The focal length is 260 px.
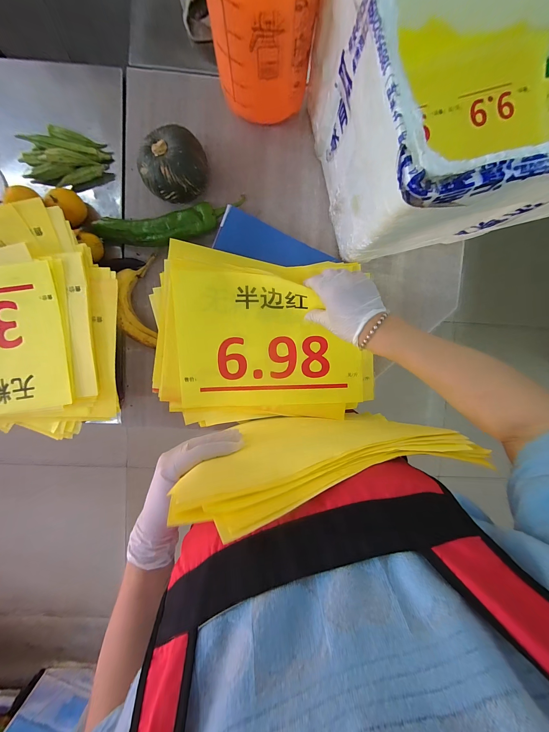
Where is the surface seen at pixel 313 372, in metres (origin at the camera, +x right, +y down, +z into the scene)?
(0.065, 0.010, 0.423)

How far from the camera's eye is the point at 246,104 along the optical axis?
38.4 cm

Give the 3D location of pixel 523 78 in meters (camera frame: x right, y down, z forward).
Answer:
(0.385, -0.445, 0.396)

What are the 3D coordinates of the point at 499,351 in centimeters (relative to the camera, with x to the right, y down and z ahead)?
(148.4, -9.5, 168.8)

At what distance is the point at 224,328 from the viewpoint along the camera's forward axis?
1.326ft

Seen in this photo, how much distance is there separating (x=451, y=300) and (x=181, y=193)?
50.1cm

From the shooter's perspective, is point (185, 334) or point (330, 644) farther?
point (185, 334)

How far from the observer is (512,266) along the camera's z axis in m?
1.469

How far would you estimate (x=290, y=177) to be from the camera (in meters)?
0.448

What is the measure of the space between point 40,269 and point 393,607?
0.545m

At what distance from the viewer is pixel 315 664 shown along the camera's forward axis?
0.141 metres

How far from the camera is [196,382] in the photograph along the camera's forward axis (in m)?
0.410

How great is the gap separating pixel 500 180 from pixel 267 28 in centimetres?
30.8

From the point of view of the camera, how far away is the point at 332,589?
16.5 cm

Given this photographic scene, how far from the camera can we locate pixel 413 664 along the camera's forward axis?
0.129m

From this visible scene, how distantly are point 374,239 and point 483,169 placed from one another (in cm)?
11.8

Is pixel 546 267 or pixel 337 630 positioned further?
pixel 546 267

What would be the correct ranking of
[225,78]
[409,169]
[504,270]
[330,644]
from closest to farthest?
[330,644]
[409,169]
[225,78]
[504,270]

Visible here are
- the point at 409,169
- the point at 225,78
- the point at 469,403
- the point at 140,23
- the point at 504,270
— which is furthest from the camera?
the point at 504,270

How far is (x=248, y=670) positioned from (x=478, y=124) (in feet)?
2.269

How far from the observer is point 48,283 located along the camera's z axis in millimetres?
377

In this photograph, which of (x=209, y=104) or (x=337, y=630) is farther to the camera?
(x=209, y=104)

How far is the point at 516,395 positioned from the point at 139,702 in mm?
385
